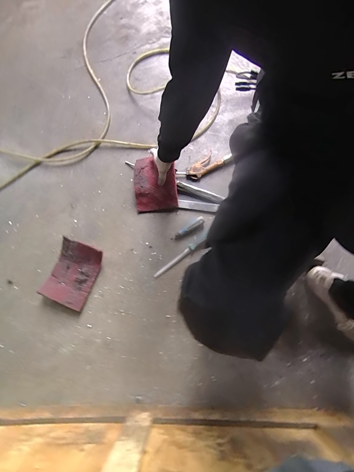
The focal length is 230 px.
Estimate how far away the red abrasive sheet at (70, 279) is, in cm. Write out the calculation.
Opposite edges: (85, 243), (57, 303)
True size ≈ 21.8 cm
Size in the image = √((85 - 57)² + (303 - 243)²) = 66 px
Depth = focal length × true size / size in the image = 230 × 21.8 / 66 = 76.0 cm
